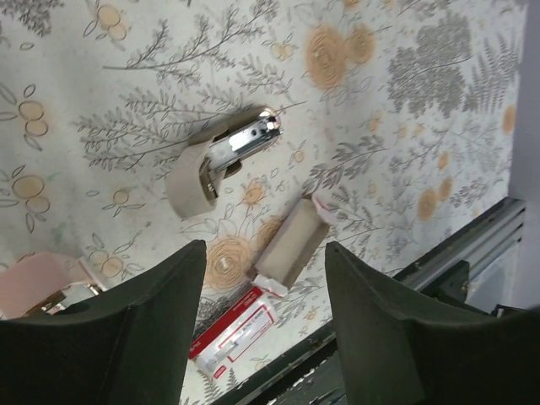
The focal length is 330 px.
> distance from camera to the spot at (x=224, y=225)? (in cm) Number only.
23.0
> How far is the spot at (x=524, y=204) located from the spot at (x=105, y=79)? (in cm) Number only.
67.0
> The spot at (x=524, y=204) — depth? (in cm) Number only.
57.2
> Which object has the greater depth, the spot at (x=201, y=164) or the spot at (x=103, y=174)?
spot at (x=103, y=174)
